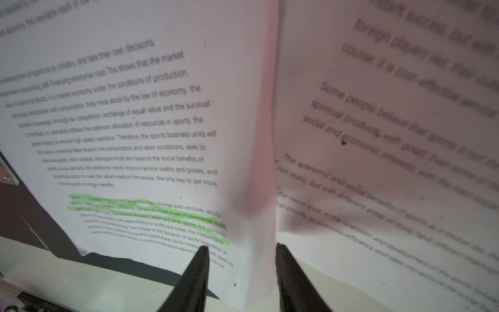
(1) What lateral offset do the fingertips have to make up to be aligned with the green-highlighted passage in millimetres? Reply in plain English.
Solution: Around 114 mm left.
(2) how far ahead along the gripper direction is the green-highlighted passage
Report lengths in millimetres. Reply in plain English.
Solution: Roughly 49 mm ahead of the tips.
